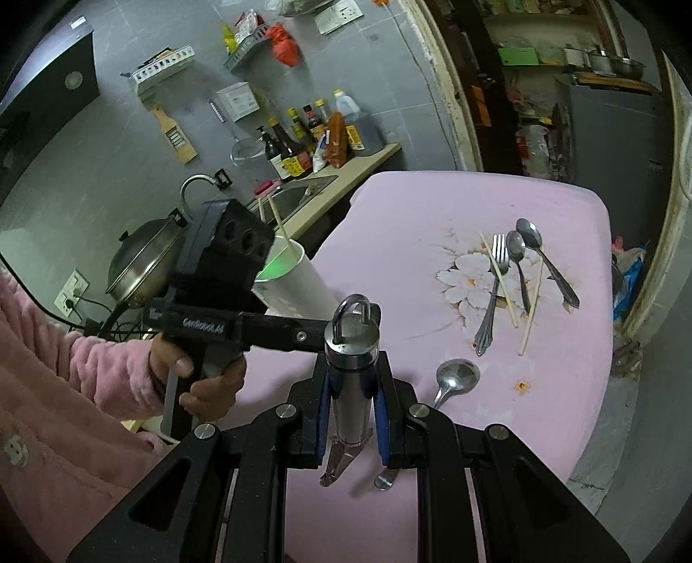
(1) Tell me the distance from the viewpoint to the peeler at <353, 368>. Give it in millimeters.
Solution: 90
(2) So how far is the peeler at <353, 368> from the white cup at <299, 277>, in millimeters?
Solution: 207
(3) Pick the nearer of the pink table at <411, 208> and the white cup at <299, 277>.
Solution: white cup
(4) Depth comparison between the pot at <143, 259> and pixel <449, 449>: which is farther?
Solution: pot at <143, 259>
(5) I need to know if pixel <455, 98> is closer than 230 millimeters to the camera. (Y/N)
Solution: N
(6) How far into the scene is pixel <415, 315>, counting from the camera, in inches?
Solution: 12.6
